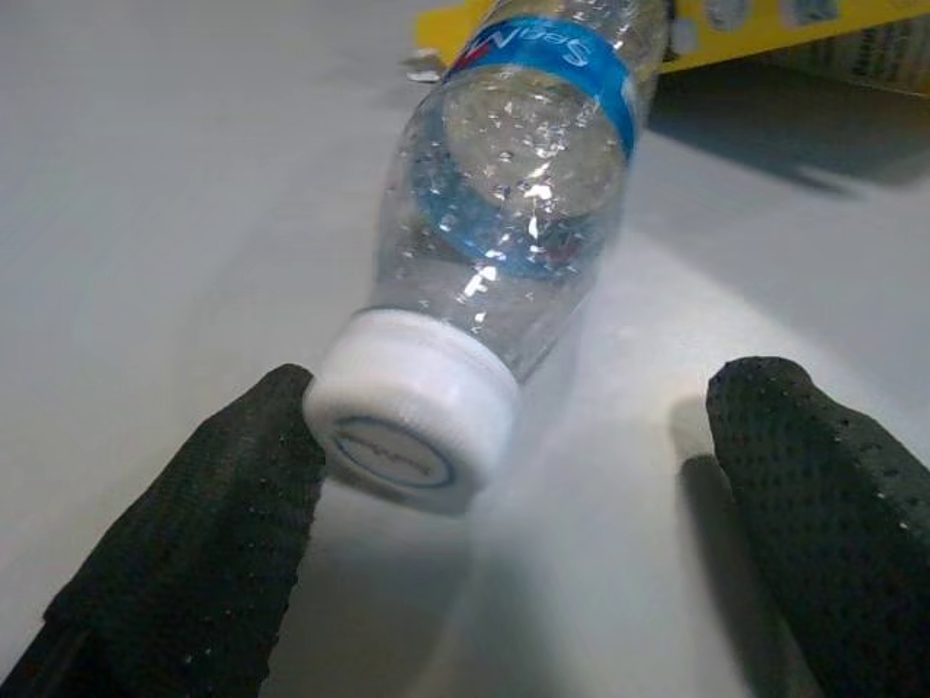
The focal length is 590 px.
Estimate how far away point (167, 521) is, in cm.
6.2
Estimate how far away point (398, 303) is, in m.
0.087
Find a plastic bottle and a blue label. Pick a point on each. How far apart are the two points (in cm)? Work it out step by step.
Plastic bottle: pixel (510, 218), depth ~ 9.7 cm
Blue label: pixel (545, 58), depth ~ 11.1 cm
Difference across the image ~ 3.4 cm
Depth difference = 11.1 - 9.7 = 1.4 cm
Straight-line distance = sqrt(difference across the image**2 + depth difference**2) = sqrt(3.4**2 + 1.4**2) = 3.7 cm
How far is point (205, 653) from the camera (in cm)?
6.1
